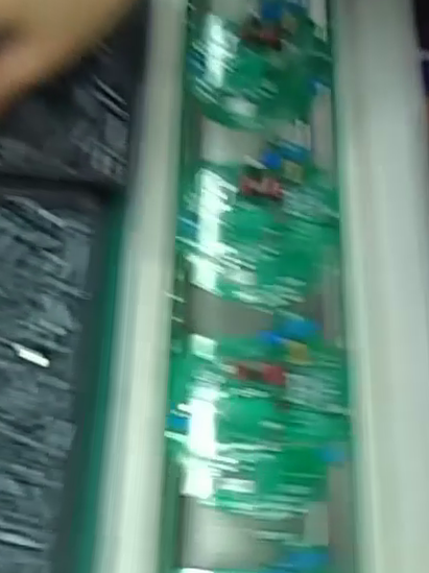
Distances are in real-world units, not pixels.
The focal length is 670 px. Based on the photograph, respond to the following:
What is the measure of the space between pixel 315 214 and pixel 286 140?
0.162 ft

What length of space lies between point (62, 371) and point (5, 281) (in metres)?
0.052

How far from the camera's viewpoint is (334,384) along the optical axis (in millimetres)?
336

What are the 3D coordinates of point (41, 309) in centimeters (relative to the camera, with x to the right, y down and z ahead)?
(-8.1, 1.0, 32.3)

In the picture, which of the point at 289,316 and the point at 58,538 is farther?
the point at 289,316

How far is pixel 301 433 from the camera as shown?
33.0 centimetres

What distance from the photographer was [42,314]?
0.322 metres

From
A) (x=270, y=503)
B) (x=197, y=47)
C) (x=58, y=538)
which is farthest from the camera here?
(x=197, y=47)

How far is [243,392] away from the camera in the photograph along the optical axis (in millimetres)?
337

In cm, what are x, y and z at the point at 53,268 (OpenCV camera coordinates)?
(-7.7, -0.9, 32.9)

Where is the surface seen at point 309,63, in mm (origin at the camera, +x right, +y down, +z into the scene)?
(58, -137, 396)

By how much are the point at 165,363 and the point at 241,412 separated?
45 millimetres

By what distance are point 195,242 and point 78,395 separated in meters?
0.102

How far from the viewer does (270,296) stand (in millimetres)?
353

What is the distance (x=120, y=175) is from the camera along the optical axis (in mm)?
337

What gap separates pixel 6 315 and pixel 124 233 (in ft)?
0.228

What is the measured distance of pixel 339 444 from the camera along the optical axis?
1.075 feet

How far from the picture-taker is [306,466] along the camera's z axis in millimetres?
325

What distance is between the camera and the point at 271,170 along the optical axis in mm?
369

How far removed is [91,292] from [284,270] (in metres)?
0.102

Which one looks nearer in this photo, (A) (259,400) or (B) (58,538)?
(B) (58,538)

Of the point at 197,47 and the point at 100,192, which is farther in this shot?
the point at 197,47

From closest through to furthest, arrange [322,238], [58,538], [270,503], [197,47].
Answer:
[58,538] < [270,503] < [322,238] < [197,47]
